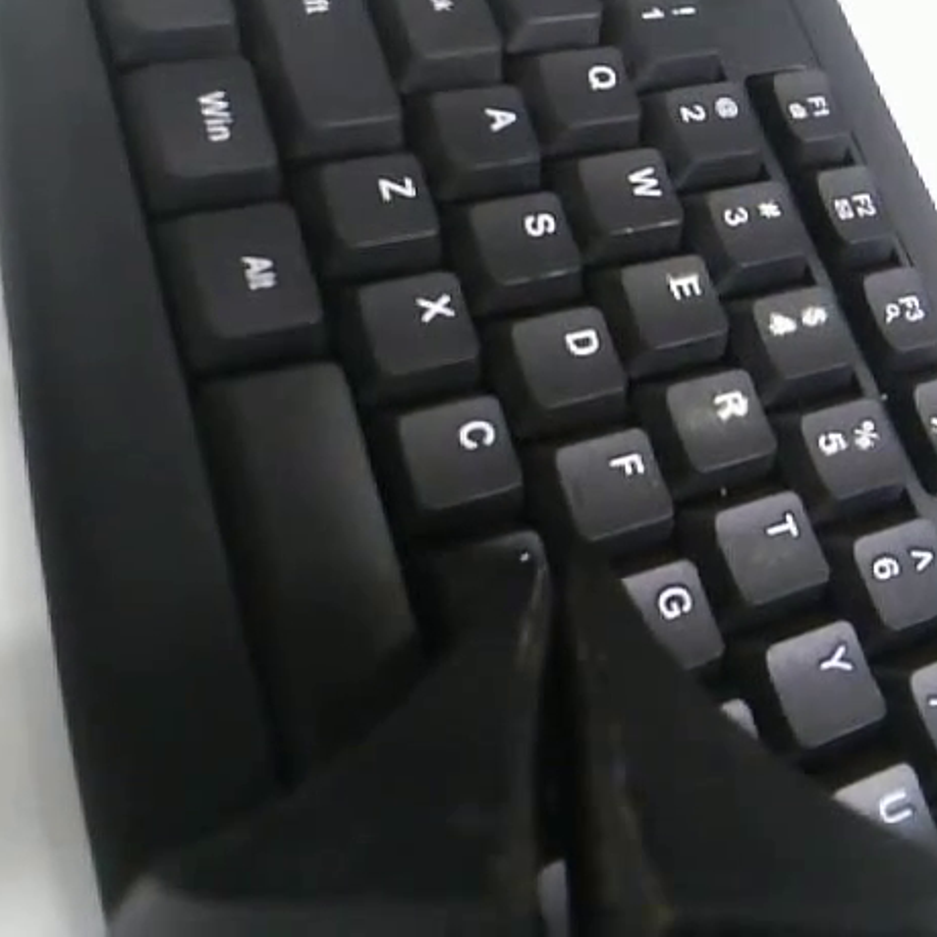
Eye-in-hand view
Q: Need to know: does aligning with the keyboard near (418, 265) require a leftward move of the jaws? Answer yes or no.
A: Yes
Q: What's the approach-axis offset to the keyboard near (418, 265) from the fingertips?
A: Approx. 0.039 m
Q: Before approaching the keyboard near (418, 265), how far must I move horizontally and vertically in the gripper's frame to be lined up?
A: Left: 0.019 m and up: 0.043 m
